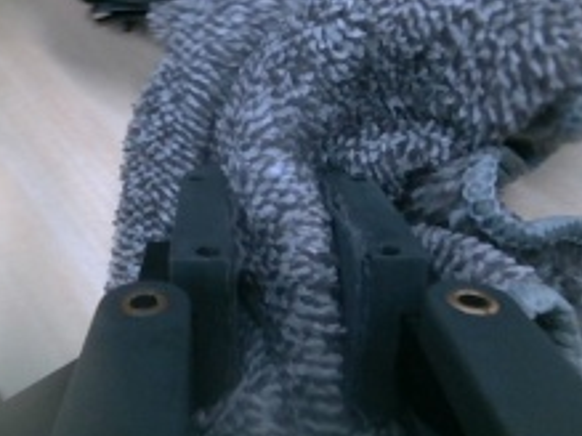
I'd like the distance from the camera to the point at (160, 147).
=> 0.102 m
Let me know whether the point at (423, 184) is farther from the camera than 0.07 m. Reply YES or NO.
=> YES
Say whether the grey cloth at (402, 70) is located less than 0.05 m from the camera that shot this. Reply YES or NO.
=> NO
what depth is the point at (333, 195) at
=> 0.089 m
